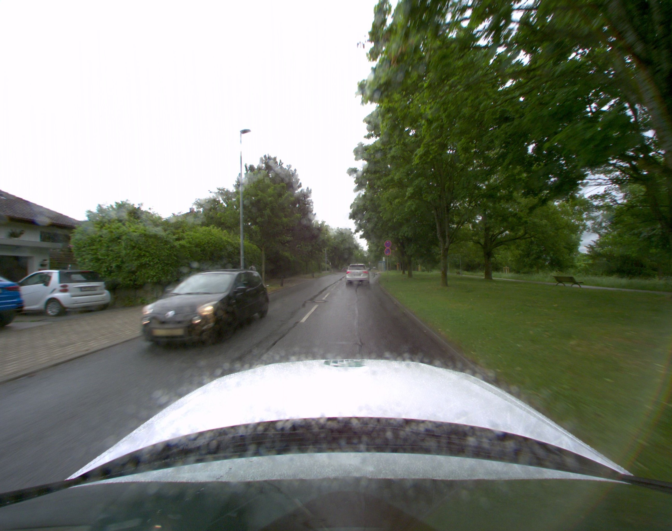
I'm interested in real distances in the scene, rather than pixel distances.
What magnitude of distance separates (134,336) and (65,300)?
17.4 ft

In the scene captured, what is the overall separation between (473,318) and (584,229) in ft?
45.7

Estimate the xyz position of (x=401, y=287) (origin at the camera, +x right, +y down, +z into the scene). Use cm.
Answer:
(360, 139, 1499)

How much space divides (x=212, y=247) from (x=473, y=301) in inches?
510

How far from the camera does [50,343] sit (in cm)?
498

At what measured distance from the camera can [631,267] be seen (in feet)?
90.3

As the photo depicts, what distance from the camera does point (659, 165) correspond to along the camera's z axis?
3722 mm

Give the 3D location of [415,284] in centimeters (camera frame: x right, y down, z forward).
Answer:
(475, 130, 1594)

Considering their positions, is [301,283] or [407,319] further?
[301,283]

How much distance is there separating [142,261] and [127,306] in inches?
77.0

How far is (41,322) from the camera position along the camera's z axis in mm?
6964

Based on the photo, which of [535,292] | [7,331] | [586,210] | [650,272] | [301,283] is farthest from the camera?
[650,272]

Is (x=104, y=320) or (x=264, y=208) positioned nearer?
(x=104, y=320)

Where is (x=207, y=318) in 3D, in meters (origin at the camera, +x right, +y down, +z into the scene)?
(-2.92, 1.19, 5.53)

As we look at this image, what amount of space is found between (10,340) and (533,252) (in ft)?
124

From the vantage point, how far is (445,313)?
6.61m

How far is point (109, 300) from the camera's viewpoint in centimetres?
962

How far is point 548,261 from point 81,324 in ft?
126

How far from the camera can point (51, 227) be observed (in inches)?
784

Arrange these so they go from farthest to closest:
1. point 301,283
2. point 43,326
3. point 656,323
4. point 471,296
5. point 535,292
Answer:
point 301,283, point 535,292, point 471,296, point 43,326, point 656,323

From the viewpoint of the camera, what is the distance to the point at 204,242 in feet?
43.0

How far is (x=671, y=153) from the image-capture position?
358 cm

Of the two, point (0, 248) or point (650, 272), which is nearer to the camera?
point (0, 248)
